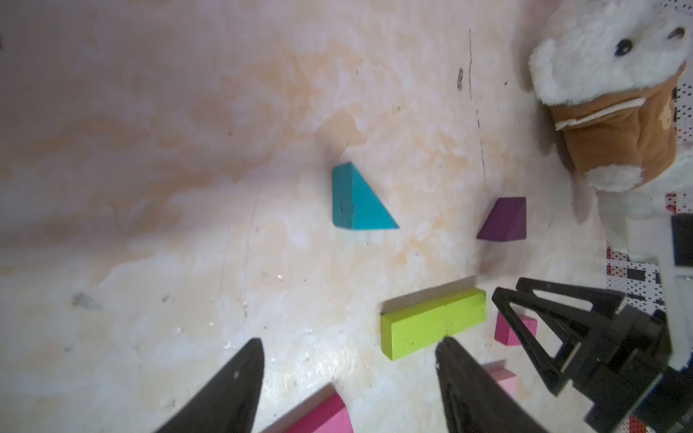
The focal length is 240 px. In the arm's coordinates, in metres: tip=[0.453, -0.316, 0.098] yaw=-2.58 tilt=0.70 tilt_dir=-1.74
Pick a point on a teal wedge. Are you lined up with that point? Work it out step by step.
Teal wedge: at (356, 202)
Where the gripper would land, going straight down: (291, 296)
Gap right in the image ≈ 0.033 m
Gap up in the image ≈ 0.060 m
Image right, in the arm's axes = (cos(yaw), sin(yaw)) = (cos(-2.58), sin(-2.58)) = (-0.846, -0.533)
Image up, in the arm's axes = (-sin(yaw), cos(yaw)) = (0.533, -0.846)
Move = gap right × image right + gap up × image up = 0.033 × (-0.846, -0.533) + 0.060 × (0.533, -0.846) = (0.004, -0.068) m
Goal = tip + move = (0.453, -0.316) + (0.004, -0.068) = (0.457, -0.384) m
Length of the move = √(0.004² + (-0.068)²) = 0.068 m
Lined up (within 0.02 m)? 0.068 ≥ 0.02, so no
